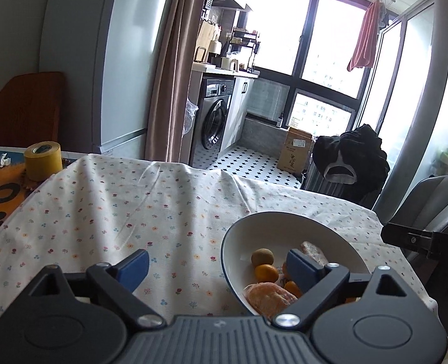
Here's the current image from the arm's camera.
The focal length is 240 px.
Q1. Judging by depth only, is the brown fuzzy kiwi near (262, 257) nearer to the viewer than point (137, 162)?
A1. Yes

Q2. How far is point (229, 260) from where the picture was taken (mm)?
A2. About 250 mm

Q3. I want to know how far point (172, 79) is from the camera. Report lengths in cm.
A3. About 105.7 cm

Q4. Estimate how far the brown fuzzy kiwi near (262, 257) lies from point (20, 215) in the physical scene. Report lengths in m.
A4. About 0.346 m

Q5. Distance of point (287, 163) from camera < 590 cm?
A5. Yes

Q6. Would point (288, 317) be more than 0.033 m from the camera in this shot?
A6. Yes

